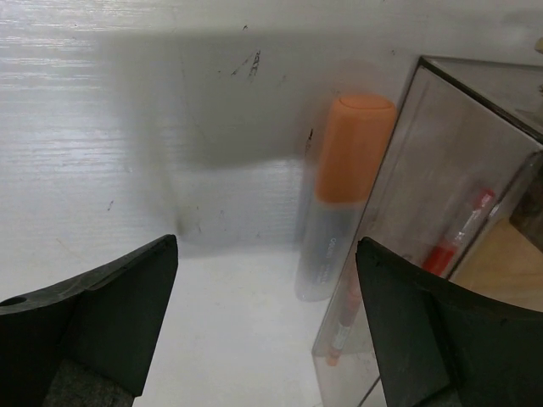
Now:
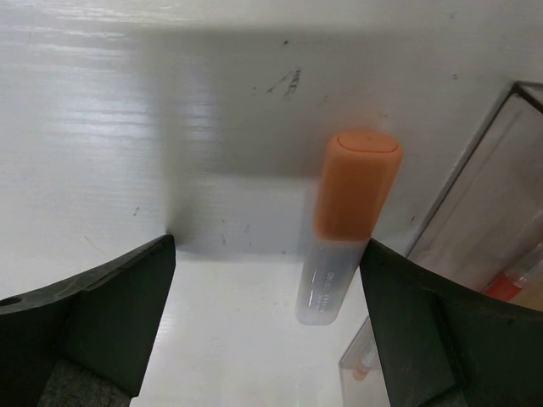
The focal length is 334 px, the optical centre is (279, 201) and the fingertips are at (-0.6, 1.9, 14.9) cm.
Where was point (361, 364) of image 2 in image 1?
[332, 347]
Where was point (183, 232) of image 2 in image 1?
[157, 224]
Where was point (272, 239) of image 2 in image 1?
[247, 223]
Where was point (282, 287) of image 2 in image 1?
[260, 273]
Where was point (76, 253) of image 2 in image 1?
[48, 258]
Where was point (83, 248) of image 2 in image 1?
[55, 250]
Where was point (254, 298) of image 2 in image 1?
[232, 289]
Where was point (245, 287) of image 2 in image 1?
[223, 277]
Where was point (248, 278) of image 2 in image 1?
[225, 267]
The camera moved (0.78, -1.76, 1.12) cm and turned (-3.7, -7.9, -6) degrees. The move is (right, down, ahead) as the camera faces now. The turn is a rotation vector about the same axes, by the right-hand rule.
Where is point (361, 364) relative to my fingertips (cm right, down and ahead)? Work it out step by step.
In image 1: (332, 347)
Lens distortion: small
Corrected for the turn = (332, 347) rotated by (3.7, 7.9, 6) degrees = (364, 333)
Shift in y = 333 - 364 = -31 px
Pixels from centre = 333 - 201 = 132 px
Depth = (focal length * move down - pixels from centre * move ahead) / shift = (334 * (-1.76) - 132 * 1.12) / (-31) = (-587.84 - 147.84) / (-31) = -735.68 / (-31) = 23.7 cm
Right of the camera ~ 5.9 cm
Down from the camera ~ 11.7 cm
Offset = (right, down, depth) - fingertips = (5.9, 11.7, 23.7) - (-0.6, 1.9, 14.9) = (6.5, 9.8, 8.8) cm
Between the fingers? no
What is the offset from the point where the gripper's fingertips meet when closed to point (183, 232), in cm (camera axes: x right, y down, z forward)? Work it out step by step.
In image 1: (157, 224)
Lens distortion: small
Corrected for the turn = (157, 224) rotated by (3.7, 7.9, 6) degrees = (207, 192)
Shift in y = 192 - 232 = -40 px
Pixels from centre = 192 - 201 = -9 px
Depth = (focal length * move down - pixels from centre * move ahead) / shift = (334 * (-1.76) - (-9) * 1.12) / (-40) = (-587.84 - (-10.08)) / (-40) = -577.76 / (-40) = 14.4 cm
Right of the camera = (x - centre x) * depth / focal length = (183 - 279) * 14.4 / 334 = -4.1 cm
Down from the camera = (y - centre y) * depth / focal length = (232 - 201) * 14.4 / 334 = 1.3 cm
Offset = (right, down, depth) - fingertips = (-4.1, 1.3, 14.4) - (-0.6, 1.9, 14.9) = (-3.5, -0.6, -0.5) cm
Between the fingers? maybe
